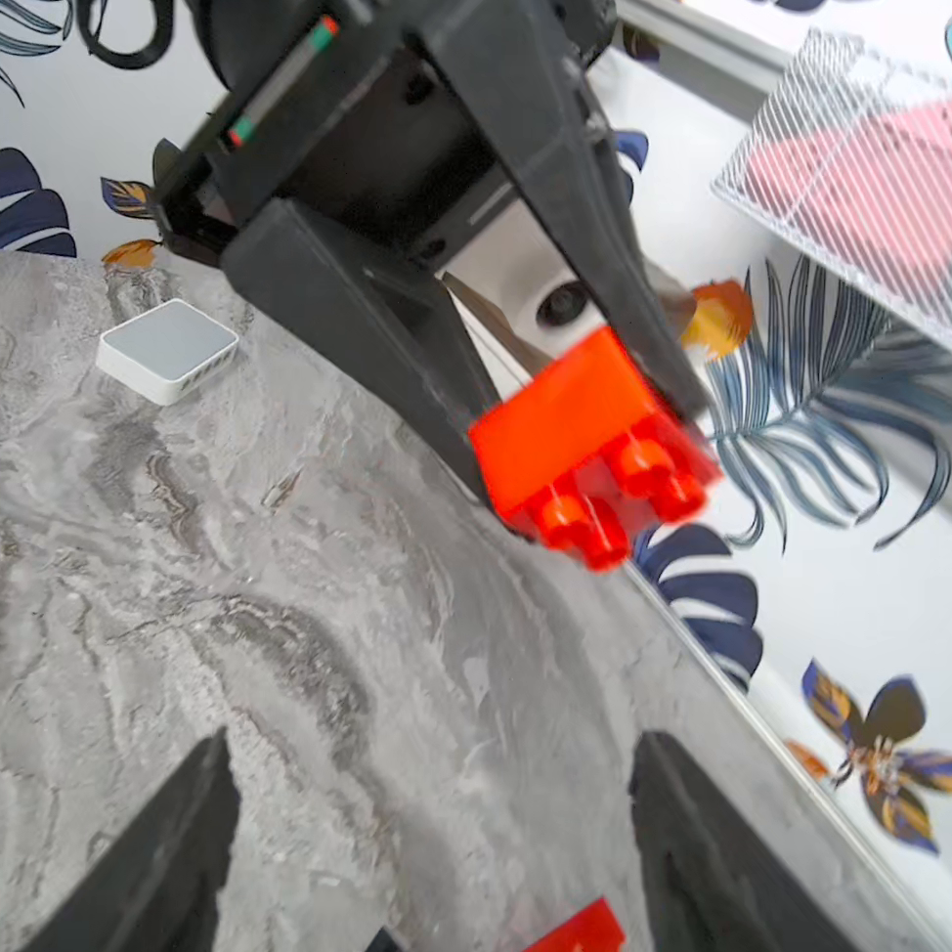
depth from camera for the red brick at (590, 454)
109 mm

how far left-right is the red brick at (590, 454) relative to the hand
Right: 24 mm

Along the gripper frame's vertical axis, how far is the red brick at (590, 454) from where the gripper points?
Up: 32 mm

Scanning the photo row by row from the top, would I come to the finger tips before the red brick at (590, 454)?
No

